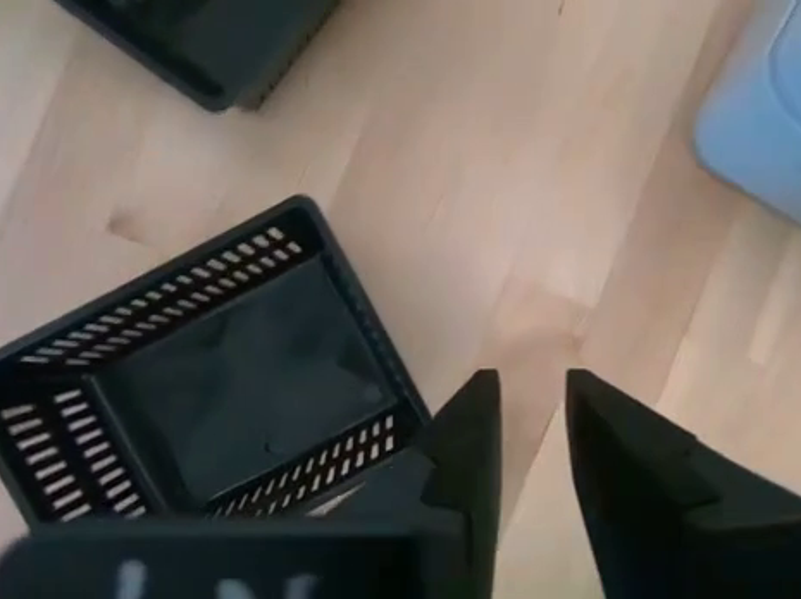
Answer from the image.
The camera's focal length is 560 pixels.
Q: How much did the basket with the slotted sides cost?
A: Can't tell from the photo.
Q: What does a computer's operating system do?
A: It manages the computer's hardware and lets other programs run on it.
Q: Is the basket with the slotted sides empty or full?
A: It looks empty.
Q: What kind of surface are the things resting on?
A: A light wooden surface.
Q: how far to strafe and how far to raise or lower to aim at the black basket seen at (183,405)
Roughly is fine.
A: Left by 14 centimeters, down by 8 centimeters.
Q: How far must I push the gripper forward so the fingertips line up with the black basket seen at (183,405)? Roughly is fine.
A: 13 centimeters.
